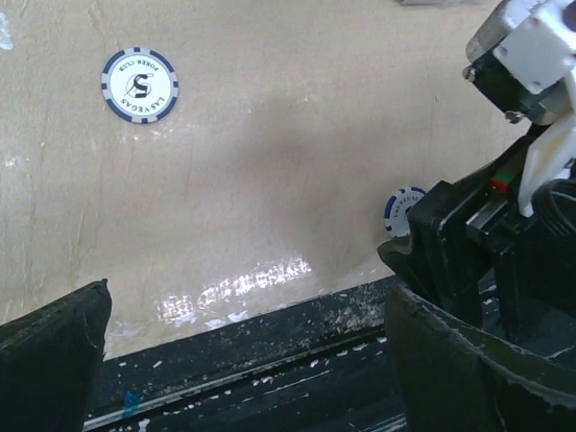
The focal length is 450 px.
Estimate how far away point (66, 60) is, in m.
0.229
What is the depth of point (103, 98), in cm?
23.7
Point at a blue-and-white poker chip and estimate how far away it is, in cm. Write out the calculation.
Location: (140, 85)
Endpoints: (101, 85), (177, 85)
Apparent span = 177 − 101 = 76 px
Real span ≈ 4.0 cm
Distance from the camera = focal length × real span / apparent span = 450 × 4.0 / 76 = 23.7 cm
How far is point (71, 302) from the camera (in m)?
0.119
